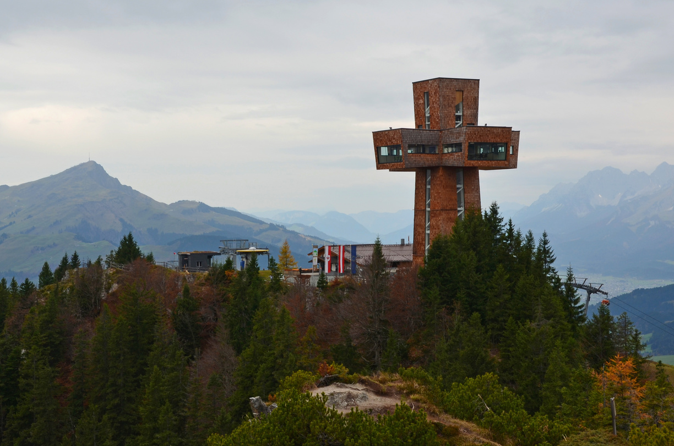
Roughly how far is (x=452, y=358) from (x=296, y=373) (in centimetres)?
2318

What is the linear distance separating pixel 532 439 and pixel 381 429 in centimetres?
802

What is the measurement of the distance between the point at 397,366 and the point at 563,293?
28.4 meters

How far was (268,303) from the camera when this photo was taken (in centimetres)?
7769

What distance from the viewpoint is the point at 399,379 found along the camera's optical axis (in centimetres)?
3942

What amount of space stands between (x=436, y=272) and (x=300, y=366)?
2441cm

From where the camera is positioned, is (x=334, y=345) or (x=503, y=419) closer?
(x=503, y=419)

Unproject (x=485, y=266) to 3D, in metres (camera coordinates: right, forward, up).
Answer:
(17.35, 74.90, -5.19)

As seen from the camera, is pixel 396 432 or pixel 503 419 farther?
pixel 503 419

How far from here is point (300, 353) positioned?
59.8 meters

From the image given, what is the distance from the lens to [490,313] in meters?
68.7

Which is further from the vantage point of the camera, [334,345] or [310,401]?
[334,345]

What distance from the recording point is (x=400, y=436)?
26.2 m

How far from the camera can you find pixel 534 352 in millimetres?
57708

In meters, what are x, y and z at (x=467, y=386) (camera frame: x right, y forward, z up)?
(7.82, 38.68, -9.87)

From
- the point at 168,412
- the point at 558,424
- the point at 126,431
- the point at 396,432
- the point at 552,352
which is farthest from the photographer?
the point at 126,431

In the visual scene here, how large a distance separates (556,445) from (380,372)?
23.3 meters

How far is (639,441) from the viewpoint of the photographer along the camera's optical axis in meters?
22.2

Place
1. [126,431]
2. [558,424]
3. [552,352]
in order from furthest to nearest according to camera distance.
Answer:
[126,431]
[552,352]
[558,424]

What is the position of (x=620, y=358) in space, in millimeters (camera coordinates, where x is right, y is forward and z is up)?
(27624, 63289, -13264)

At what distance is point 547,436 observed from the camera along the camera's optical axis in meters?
29.5

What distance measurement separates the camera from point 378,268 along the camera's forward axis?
71.9 m

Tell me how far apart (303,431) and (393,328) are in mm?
47896
